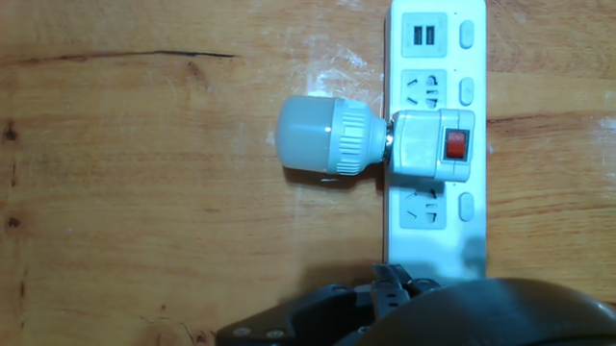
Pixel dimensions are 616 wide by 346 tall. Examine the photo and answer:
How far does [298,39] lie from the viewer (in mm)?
355

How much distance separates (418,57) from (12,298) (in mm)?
375

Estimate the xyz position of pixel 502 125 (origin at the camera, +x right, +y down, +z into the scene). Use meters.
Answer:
(0.150, -0.040, 0.348)

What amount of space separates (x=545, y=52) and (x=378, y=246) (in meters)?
0.204

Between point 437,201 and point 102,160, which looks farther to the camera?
point 102,160

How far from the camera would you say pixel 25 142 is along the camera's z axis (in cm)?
35.9

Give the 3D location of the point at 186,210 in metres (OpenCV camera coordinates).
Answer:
(-0.104, 0.028, 0.353)

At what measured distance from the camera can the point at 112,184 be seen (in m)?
0.356

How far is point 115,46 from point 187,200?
5.50 inches

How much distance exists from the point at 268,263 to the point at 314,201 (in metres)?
0.063

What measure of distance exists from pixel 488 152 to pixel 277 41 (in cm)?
19.2

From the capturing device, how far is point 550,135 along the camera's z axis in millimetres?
346

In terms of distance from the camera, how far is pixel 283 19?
1.169ft

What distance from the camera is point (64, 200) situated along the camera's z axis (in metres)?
0.356

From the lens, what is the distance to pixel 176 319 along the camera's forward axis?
1.151 feet

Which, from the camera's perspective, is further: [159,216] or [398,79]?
[159,216]

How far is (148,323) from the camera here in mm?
351

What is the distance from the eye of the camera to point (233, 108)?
355mm

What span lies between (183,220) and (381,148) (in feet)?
0.584

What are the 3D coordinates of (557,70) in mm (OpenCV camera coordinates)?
(194, -83, 348)

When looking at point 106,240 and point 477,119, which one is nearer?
point 477,119
